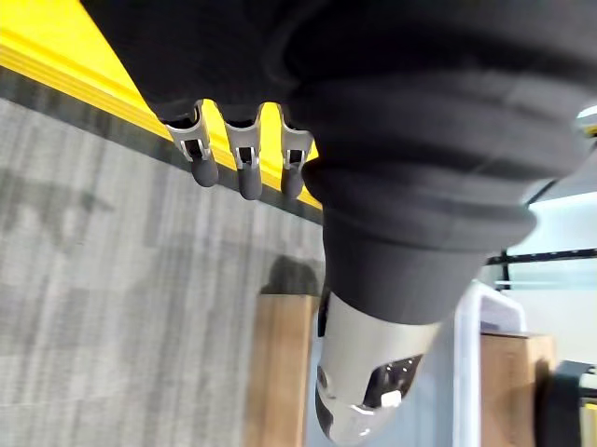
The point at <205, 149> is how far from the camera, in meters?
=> 0.153 m
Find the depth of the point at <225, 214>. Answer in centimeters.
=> 69.6 cm
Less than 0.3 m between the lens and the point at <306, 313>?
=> no
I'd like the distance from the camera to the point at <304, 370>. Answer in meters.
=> 0.616 m
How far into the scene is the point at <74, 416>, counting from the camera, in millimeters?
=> 458 mm
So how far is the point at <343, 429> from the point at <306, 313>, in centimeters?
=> 56.8 cm
